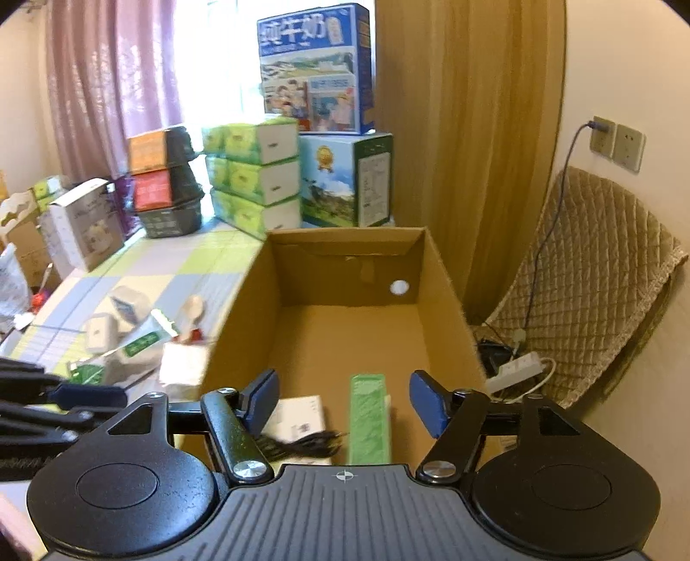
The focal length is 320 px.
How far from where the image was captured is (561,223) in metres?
0.622

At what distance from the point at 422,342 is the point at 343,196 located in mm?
333

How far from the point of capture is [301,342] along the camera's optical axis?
433 mm

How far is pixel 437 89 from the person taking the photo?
23.74 inches

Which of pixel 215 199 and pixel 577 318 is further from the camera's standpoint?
pixel 215 199

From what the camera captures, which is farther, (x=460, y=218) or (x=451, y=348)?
(x=460, y=218)

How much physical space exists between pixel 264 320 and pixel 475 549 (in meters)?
0.384

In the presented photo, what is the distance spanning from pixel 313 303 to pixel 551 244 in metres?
0.596

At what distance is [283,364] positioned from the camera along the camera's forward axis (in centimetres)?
40.5

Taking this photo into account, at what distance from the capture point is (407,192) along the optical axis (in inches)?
30.13

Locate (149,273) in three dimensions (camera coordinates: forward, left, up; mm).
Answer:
(589, 406, 53)

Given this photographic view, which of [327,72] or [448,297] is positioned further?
[327,72]

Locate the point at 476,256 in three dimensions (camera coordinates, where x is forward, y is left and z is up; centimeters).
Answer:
(88.6, -38.9, 12.3)

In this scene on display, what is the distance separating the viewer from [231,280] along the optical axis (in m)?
0.557

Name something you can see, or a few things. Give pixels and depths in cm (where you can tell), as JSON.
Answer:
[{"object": "white box", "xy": [298, 416], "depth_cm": 31.5}, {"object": "green-and-white carton", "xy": [369, 414], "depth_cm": 25.3}, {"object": "black cable", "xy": [301, 446]}, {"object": "open cardboard box", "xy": [444, 276], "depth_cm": 32.5}, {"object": "power strip", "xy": [517, 367], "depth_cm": 66.7}, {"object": "quilted chair", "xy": [594, 276], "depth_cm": 51.4}]

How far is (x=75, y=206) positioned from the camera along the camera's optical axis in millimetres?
514

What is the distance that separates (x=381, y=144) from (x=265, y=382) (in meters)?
0.581

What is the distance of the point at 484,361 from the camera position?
0.764 m
